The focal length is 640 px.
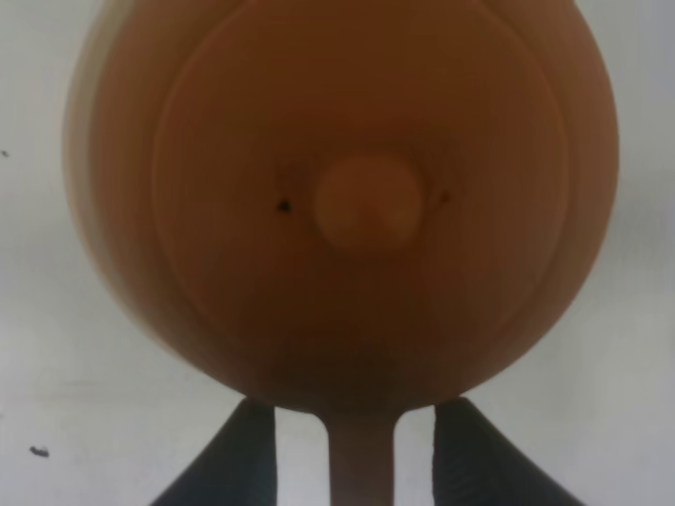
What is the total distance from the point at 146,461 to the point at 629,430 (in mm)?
121

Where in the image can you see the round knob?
(368, 201)

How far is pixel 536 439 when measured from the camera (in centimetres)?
16.3

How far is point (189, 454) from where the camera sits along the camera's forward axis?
154mm

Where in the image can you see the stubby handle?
[360,470]

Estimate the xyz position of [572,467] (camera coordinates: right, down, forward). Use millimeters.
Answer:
(61, 56, 166)

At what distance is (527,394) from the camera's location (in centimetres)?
16.0

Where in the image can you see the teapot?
[349,316]

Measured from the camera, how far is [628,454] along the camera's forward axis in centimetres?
16.7

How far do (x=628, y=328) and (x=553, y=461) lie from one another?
3.9 centimetres

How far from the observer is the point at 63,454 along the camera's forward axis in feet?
0.493

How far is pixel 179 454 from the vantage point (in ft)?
0.504

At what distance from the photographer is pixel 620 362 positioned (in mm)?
162

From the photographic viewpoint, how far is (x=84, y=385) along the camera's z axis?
0.485 feet

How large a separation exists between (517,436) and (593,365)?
26 millimetres

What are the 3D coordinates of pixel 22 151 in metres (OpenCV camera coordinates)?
(-0.065, -0.020, 0.135)
